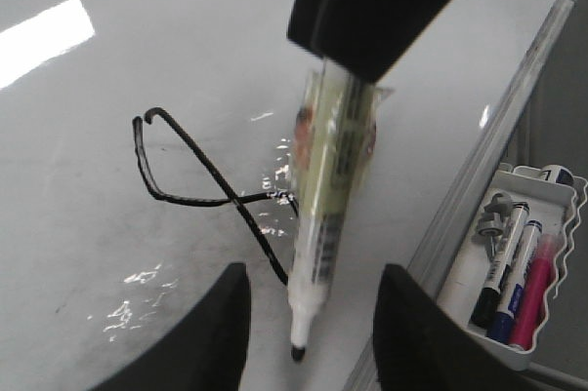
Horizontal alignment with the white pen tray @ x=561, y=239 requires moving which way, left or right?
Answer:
right
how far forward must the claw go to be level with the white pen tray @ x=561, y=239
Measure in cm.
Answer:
approx. 29.6cm
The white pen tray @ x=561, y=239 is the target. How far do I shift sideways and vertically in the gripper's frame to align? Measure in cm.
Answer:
23.4cm to the right / 15.4cm down
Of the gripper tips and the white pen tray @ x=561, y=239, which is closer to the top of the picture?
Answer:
the white pen tray @ x=561, y=239
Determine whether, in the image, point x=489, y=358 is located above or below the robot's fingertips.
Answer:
below
